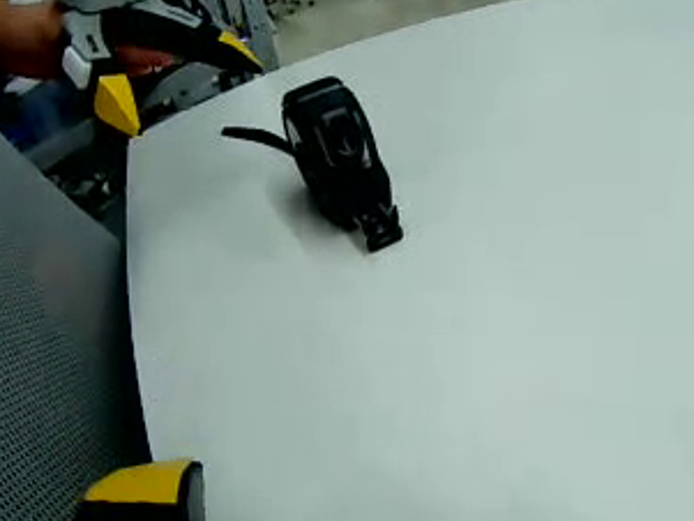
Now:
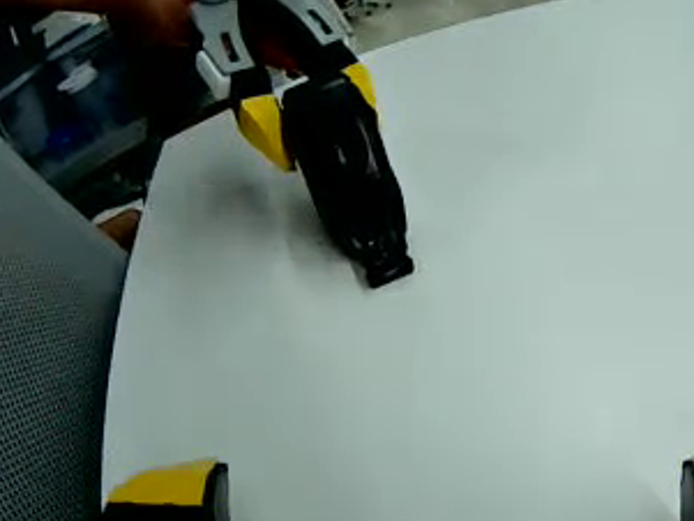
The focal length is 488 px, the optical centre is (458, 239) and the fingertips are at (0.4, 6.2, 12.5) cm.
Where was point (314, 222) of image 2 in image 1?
[307, 203]
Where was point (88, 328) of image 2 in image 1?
[102, 313]
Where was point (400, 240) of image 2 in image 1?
[392, 214]
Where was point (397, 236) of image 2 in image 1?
[389, 211]
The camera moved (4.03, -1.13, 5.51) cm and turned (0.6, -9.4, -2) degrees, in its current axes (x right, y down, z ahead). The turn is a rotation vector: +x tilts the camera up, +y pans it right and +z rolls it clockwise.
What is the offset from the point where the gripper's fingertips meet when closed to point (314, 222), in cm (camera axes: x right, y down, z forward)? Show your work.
In image 1: (307, 203)
Lens distortion: small
Corrected for the turn = (307, 203) rotated by (-0.6, 9.4, 2) degrees = (392, 206)
Disparity in x = 392 - 314 = 78 px
Pixels from centre = 392 - 458 = -66 px
Depth = (focal length * move right - pixels from centre * move ahead) / disparity = (488 * 4.03 - (-66) * 5.51) / 78 = (1966.64 - (-363.66)) / 78 = 2330.3 / 78 = 29.9 cm
Right of the camera ≈ -9.1 cm
Down from the camera ≈ -1.1 cm
Offset = (right, down, depth) - fingertips = (-9.1, -1.1, 29.9) - (0.4, 6.2, 12.5) = (-9.5, -7.3, 17.4) cm
Between the fingers? no
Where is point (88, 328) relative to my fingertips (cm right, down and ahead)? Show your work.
In image 1: (102, 313)
Lens distortion: too large to triangulate
Estimated depth ≈ 24.3 cm
Right of the camera ≈ -23.7 cm
Down from the camera ≈ 5.7 cm
Offset = (right, down, depth) - fingertips = (-23.7, 5.7, 24.3) - (0.4, 6.2, 12.5) = (-24.1, -0.5, 11.8) cm
Between the fingers? no
